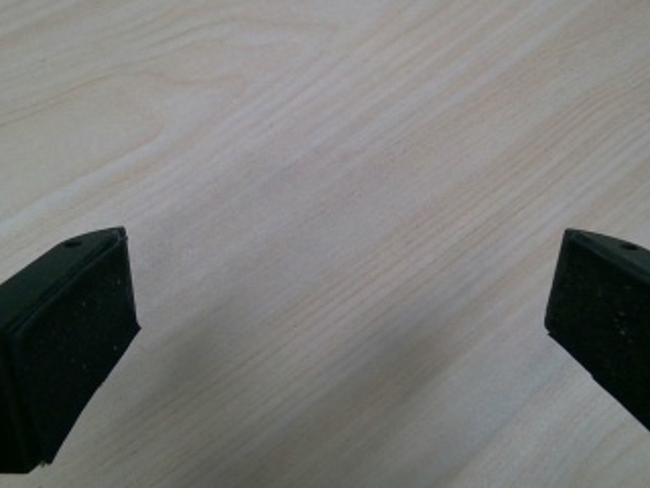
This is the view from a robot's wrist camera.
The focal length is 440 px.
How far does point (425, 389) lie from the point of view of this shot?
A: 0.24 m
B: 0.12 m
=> B
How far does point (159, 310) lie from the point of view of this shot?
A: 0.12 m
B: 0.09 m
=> A
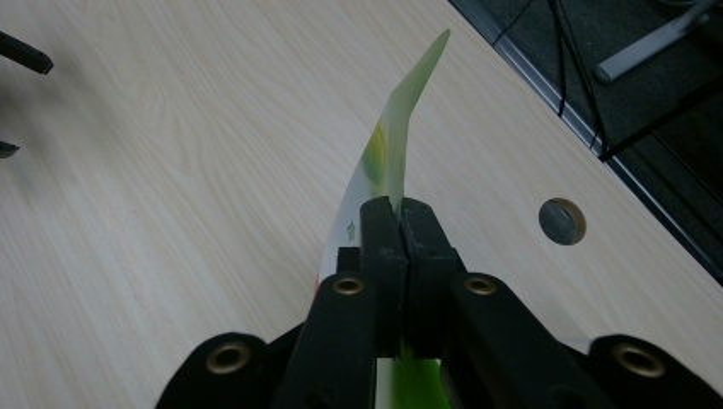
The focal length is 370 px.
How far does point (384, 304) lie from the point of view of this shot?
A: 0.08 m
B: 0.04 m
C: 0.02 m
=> A
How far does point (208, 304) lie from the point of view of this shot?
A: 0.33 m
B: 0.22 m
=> A
